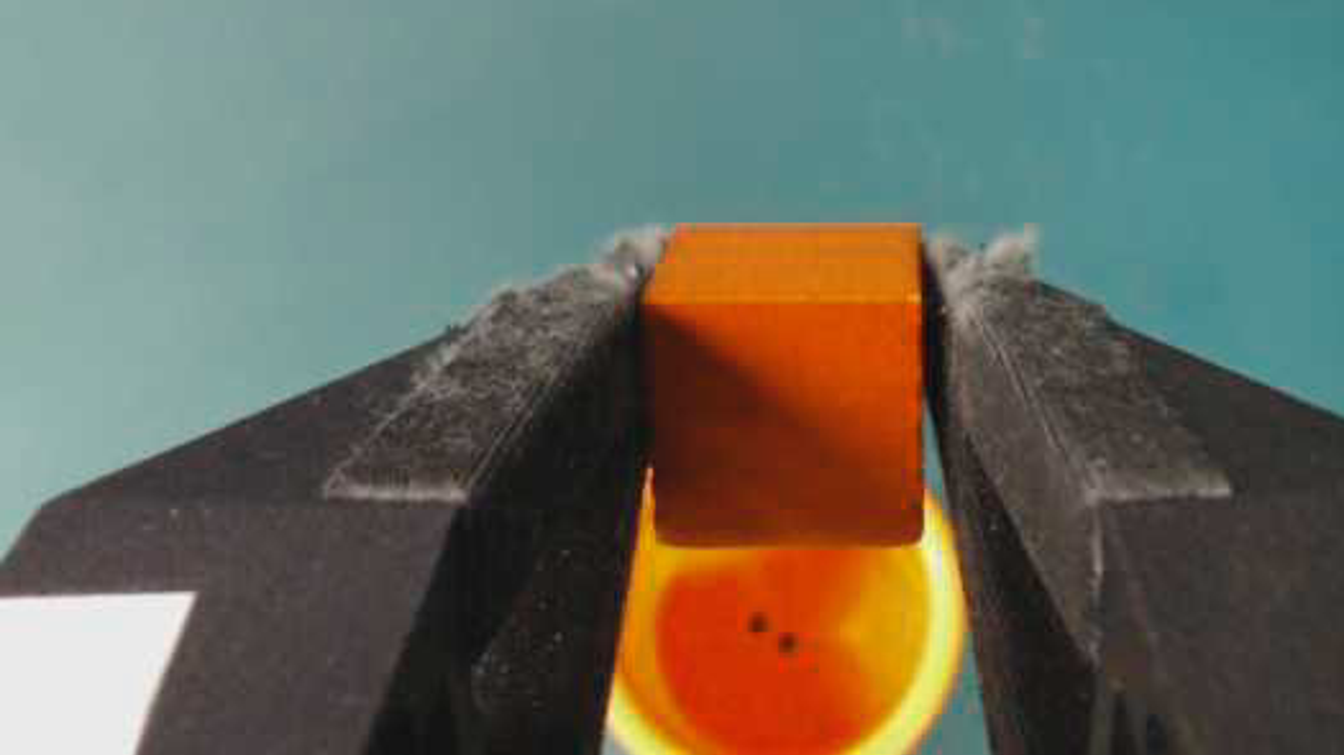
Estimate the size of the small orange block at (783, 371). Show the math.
Physical span: about 3.0 cm
Opposite edges: (783, 226), (783, 543)
Span in pixels = 543 - 226 = 317 px
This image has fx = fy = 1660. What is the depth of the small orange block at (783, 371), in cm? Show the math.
Depth = focal length * physical span / span in pixels = 1660 * 3.0 / 317 = 15.7 cm
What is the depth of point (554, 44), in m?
0.34
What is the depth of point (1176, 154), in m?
0.33
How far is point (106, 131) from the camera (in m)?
0.33
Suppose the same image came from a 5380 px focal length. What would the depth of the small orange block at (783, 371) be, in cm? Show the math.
Depth = focal length * physical span / span in pixels = 5380 * 3.0 / 317 = 50.9 cm
